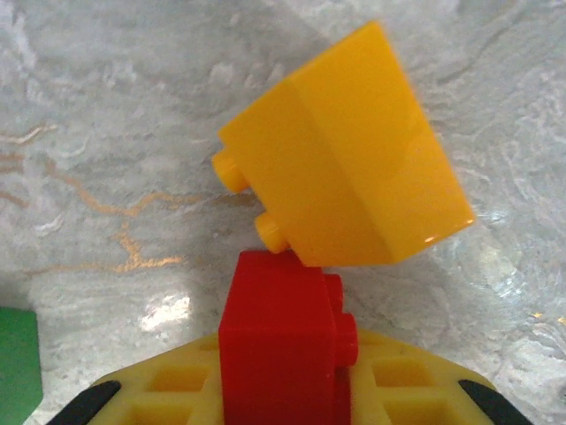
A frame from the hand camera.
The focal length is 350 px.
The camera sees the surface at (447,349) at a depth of 0.093 m.
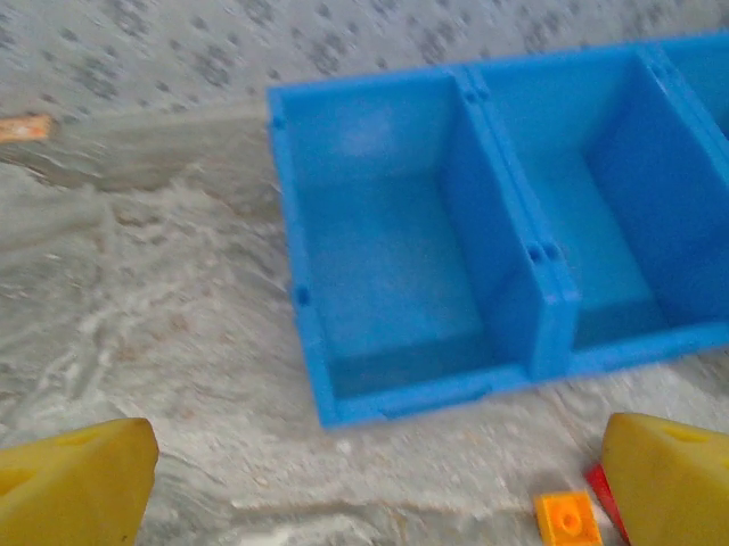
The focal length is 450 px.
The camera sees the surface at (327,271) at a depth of 0.385 m.
